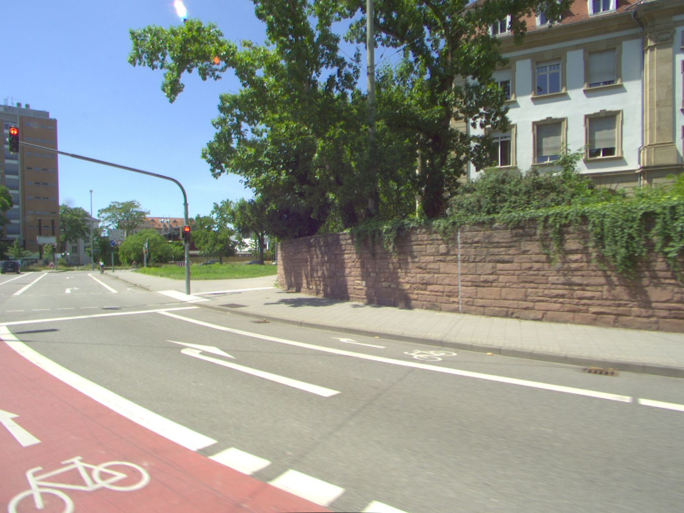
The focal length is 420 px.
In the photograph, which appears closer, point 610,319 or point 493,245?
point 610,319

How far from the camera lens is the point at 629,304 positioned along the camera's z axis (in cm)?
871

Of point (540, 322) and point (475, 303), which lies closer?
point (540, 322)

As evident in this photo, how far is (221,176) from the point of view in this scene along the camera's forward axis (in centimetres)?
1468

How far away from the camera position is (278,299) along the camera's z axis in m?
15.8

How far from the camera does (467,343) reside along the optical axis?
789 centimetres

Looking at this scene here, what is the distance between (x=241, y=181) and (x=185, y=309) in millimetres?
6962

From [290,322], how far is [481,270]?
5.06 metres

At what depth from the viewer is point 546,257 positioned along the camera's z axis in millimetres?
9676

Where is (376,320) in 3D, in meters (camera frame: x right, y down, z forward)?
(0.85, 1.56, 10.56)

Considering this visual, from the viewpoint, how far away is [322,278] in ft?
54.2

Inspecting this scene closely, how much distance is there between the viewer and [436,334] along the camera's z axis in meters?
8.73

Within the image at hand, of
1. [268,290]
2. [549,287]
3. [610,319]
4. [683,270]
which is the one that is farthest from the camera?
[268,290]

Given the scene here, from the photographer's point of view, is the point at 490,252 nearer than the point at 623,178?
Yes

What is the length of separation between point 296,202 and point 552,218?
10.9m

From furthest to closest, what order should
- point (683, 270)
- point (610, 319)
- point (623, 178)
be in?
point (623, 178) > point (610, 319) > point (683, 270)

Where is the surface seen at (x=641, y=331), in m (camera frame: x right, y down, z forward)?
(5.96, 1.44, 8.57)

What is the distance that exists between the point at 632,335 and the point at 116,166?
17921 mm

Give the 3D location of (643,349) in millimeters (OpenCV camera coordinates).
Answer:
(4996, 1496, 7132)

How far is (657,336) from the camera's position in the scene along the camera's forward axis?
8124 mm

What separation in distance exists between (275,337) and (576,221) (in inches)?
270

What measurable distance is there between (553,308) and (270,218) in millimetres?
12531

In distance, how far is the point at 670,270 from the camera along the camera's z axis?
8.33m
